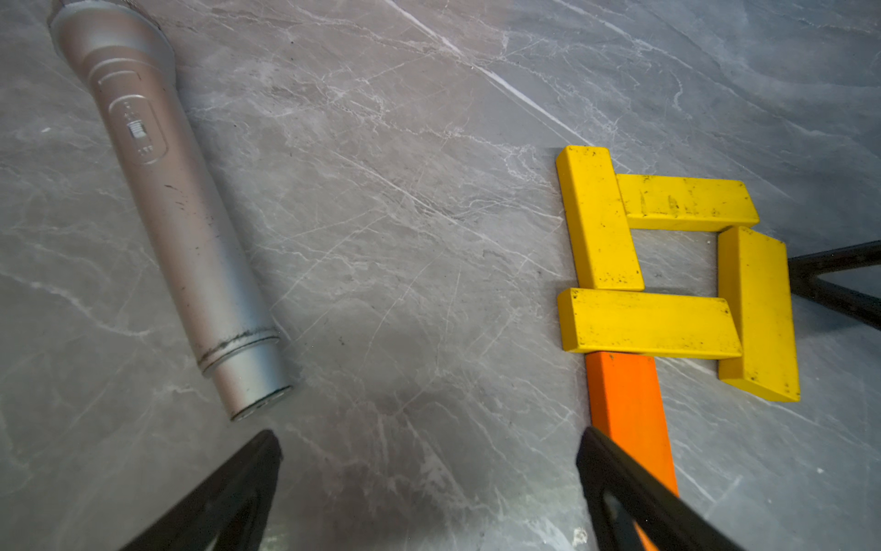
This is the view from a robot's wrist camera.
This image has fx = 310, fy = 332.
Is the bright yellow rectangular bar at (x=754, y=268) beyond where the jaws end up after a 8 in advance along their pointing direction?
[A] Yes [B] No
B
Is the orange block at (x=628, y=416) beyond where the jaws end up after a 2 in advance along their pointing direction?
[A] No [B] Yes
A
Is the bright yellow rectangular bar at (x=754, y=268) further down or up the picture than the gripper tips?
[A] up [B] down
A
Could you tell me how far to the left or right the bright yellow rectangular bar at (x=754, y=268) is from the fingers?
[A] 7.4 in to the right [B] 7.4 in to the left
A
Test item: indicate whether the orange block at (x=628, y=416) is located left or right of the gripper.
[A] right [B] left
A
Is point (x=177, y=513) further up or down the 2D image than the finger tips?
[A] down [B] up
A
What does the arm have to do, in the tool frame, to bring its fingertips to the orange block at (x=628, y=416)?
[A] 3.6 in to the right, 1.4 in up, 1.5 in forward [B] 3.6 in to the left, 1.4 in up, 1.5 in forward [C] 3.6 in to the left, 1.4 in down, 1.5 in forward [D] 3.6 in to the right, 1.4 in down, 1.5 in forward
D
